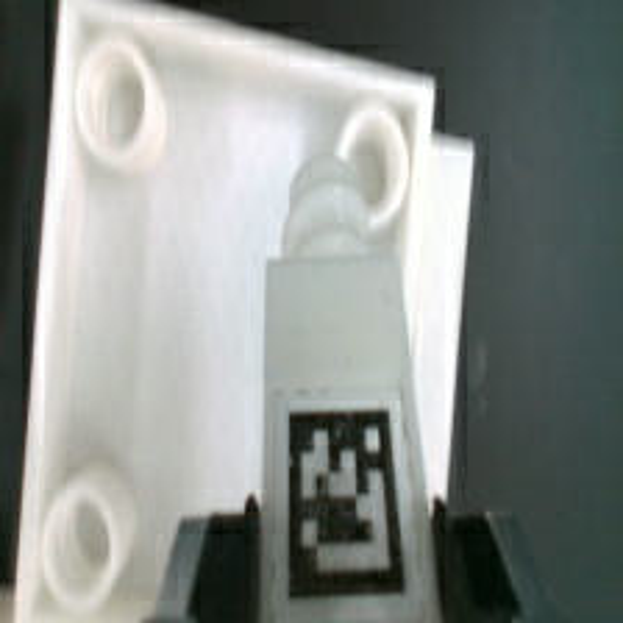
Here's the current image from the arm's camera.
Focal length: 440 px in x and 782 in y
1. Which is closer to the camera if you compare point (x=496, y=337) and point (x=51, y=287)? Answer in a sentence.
In the depth comparison of point (x=496, y=337) and point (x=51, y=287), the closer one is point (x=51, y=287).
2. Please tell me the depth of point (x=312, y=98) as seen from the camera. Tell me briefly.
The z-distance from the camera to point (x=312, y=98) is 22.4 centimetres.
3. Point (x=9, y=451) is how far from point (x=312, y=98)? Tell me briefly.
The distance separating point (x=312, y=98) and point (x=9, y=451) is roughly 17.7 centimetres.
